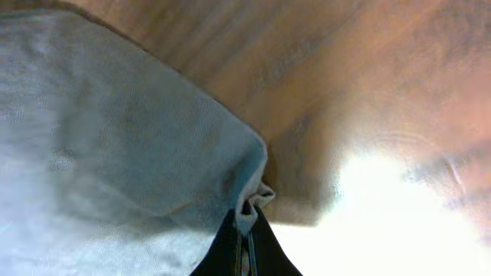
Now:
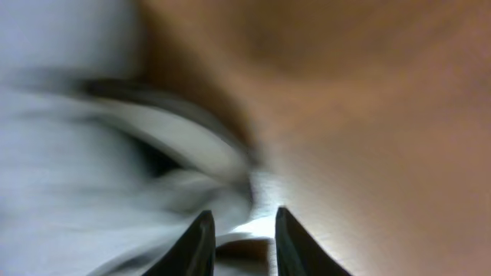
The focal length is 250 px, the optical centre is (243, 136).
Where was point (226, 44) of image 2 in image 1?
out of view
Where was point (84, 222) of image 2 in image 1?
out of view
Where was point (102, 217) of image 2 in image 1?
out of view
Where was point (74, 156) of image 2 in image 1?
out of view
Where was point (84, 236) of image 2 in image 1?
out of view
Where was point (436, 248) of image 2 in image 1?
out of view
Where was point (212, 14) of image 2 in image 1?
out of view
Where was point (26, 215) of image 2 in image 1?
out of view
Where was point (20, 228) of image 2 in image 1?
out of view
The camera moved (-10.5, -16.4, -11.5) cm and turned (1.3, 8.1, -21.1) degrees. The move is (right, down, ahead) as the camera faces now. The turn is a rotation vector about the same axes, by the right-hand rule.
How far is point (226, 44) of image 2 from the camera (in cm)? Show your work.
Match in image 1: out of view, so can't triangulate
Depth ≈ 16.8 cm
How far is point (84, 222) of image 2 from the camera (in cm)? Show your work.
Match in image 1: out of view, so can't triangulate
Depth ≈ 20.6 cm
